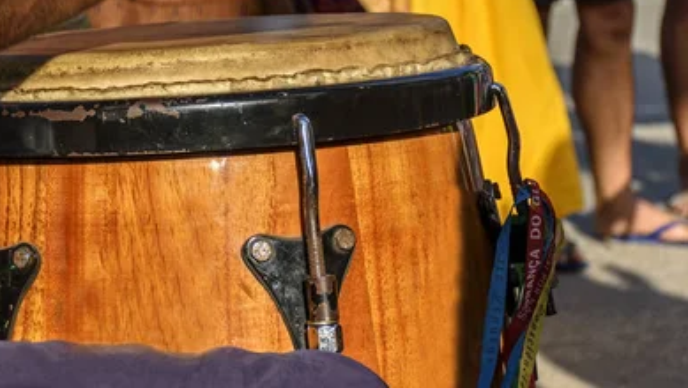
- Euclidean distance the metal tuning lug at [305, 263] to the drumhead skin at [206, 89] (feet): 0.3
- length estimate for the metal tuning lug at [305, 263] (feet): 0.4
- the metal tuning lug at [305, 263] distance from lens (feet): 4.0
